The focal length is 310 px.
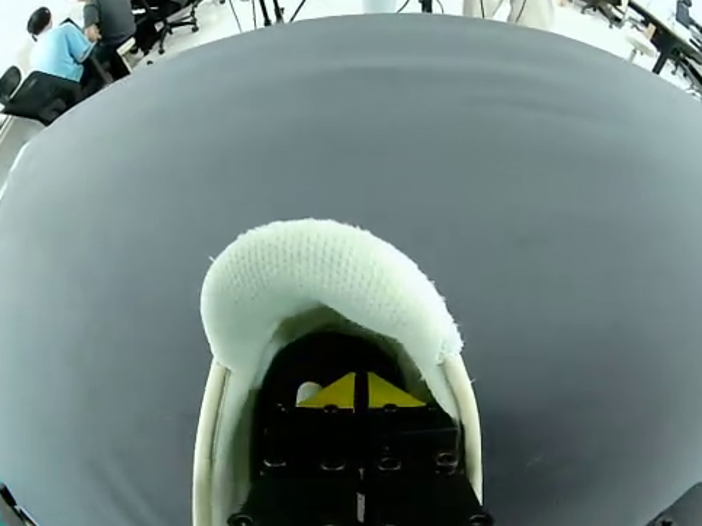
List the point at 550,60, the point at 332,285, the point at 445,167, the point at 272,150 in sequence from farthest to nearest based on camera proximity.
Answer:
the point at 550,60 > the point at 272,150 > the point at 445,167 > the point at 332,285

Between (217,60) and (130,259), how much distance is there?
25.2 centimetres

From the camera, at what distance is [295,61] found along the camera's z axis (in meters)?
0.251

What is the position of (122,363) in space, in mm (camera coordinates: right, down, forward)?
(-158, 70, 161)

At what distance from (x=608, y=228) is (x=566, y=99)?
141 mm

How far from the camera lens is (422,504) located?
53 millimetres

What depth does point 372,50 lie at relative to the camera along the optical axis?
0.247 meters

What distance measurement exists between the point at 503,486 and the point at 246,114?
316 mm

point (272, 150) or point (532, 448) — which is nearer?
point (532, 448)

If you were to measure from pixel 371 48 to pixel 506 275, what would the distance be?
0.806ft

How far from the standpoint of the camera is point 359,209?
0.180 meters

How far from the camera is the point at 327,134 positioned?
0.676ft

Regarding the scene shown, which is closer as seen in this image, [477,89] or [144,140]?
[477,89]

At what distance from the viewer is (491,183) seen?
178mm

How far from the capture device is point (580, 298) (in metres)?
0.145

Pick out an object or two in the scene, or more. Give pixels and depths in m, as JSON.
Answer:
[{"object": "shoe", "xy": [329, 282], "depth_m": 0.079}]

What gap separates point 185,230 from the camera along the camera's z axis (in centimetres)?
19.1

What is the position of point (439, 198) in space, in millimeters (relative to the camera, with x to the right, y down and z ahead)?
(53, -39, 178)
